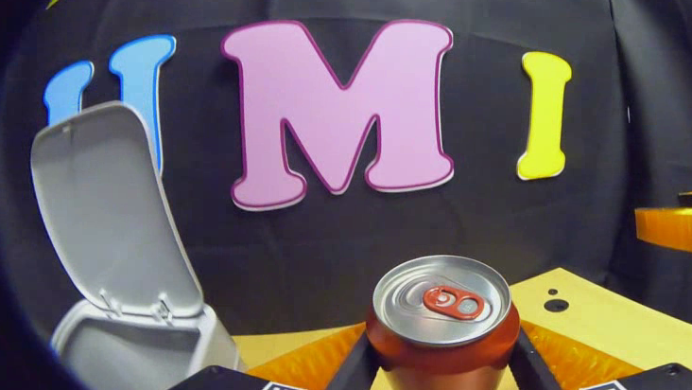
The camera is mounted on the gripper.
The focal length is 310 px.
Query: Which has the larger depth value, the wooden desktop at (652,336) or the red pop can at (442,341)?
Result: The wooden desktop.
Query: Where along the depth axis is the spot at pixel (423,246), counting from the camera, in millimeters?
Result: Roughly 531 millimeters.
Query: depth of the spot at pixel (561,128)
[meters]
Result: Roughly 0.489 meters.
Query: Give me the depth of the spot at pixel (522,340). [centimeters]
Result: Roughly 9.7 centimeters.
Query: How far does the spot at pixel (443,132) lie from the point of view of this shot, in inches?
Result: Roughly 18.3 inches.
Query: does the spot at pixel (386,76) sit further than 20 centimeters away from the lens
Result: Yes.
